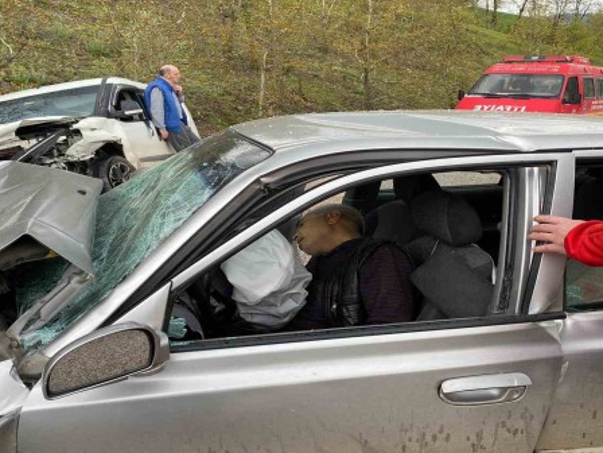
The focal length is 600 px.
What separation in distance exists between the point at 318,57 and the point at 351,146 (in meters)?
21.5

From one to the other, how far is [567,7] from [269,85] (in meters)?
21.9

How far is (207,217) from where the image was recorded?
5.38ft

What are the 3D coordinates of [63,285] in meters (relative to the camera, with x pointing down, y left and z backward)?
(0.17, 0.71, -1.80)

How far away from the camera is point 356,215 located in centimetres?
256

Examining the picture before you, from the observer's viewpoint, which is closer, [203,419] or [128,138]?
[203,419]

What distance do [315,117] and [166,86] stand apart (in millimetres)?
6305

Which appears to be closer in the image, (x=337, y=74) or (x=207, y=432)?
(x=207, y=432)

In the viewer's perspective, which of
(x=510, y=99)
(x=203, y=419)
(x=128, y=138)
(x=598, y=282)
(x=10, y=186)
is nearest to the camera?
(x=203, y=419)

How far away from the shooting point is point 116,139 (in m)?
7.53

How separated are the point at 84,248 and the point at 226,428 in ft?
2.36

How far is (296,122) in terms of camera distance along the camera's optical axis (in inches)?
91.8

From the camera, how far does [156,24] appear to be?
1669 cm

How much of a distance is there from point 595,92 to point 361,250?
574 inches

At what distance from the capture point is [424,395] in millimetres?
1617

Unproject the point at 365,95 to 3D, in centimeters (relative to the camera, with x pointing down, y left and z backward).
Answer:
(-425, -207, -1940)

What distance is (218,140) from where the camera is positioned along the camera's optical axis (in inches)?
93.3

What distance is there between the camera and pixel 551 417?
5.61 ft

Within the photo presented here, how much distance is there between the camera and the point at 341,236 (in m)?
2.41

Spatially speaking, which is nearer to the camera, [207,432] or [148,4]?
[207,432]

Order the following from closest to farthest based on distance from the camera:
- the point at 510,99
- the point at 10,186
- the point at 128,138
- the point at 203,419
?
the point at 203,419 → the point at 10,186 → the point at 128,138 → the point at 510,99

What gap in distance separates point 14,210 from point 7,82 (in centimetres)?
1293

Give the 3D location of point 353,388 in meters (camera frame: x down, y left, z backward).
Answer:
(0.43, -0.14, -1.59)
